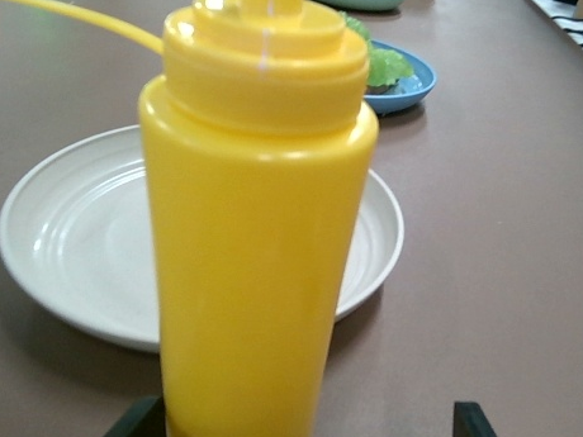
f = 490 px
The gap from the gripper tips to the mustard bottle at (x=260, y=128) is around 111 mm.
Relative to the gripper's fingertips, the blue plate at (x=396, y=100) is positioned 57 mm right, 143 mm up and 282 mm forward.
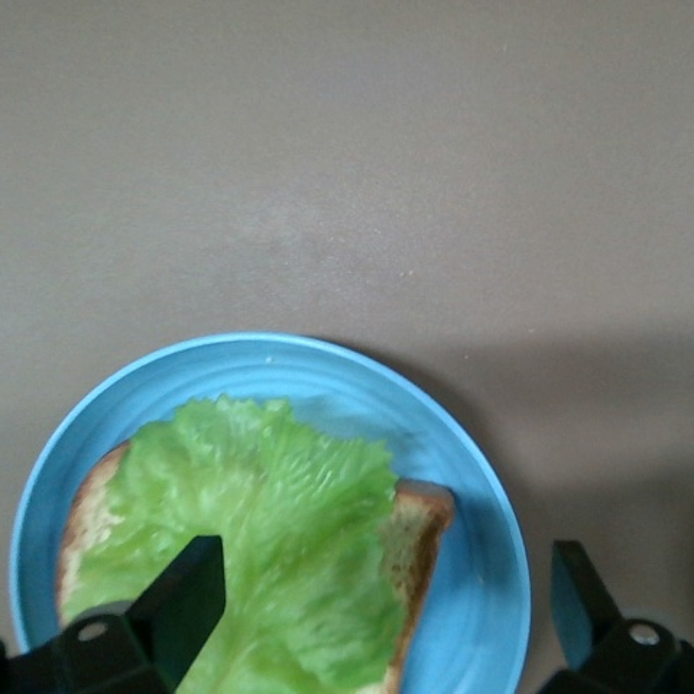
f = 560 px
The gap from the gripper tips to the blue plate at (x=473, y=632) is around 101 mm.
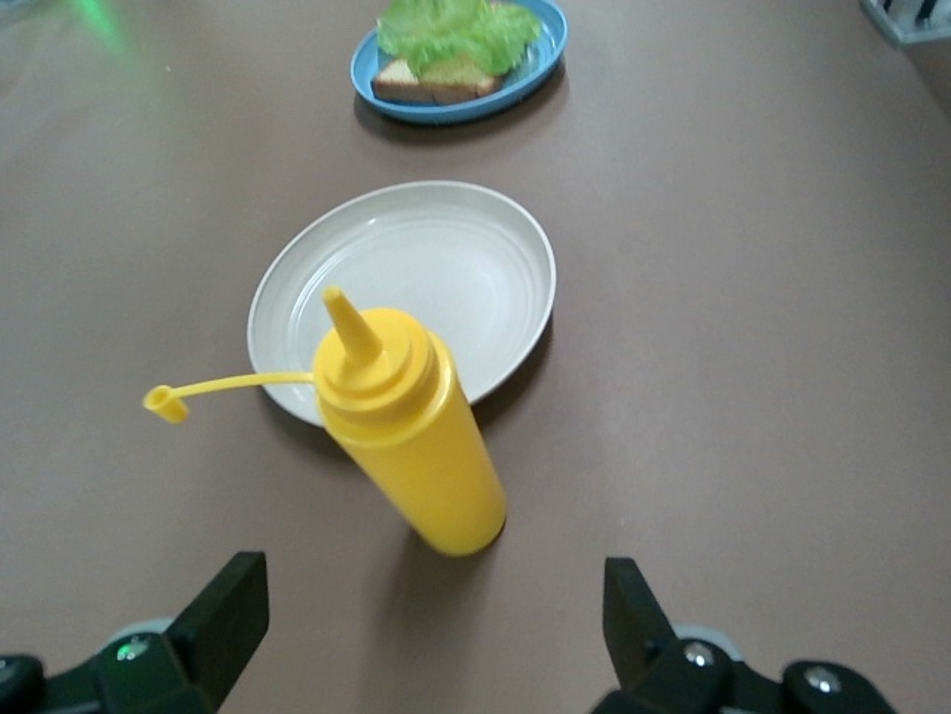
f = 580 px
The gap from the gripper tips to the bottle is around 52 mm.
